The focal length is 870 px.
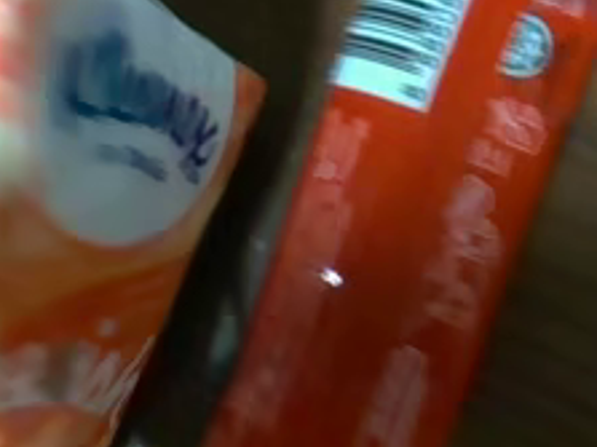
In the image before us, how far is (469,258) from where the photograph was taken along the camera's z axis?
0.107 metres

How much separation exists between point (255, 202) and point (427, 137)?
0.027 metres

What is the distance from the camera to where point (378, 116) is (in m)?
0.106

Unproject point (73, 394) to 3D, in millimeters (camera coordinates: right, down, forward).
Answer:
(-25, 19, 97)

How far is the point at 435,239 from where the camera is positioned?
0.106 meters

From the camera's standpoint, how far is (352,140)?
107 millimetres

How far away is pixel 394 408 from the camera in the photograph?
10.6cm

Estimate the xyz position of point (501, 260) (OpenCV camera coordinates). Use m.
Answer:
(0.026, 0.005, 0.109)

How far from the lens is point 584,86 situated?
0.113m

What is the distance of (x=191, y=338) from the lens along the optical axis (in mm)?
120

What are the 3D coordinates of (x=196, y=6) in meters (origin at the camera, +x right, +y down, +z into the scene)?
(-0.014, -0.030, 0.123)

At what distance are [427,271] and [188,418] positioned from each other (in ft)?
0.131

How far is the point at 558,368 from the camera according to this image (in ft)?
0.366

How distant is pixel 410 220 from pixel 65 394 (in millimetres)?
45

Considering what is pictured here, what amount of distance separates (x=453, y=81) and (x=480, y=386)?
0.040 meters

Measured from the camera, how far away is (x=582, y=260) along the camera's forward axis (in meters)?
0.112

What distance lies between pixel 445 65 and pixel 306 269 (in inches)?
1.17
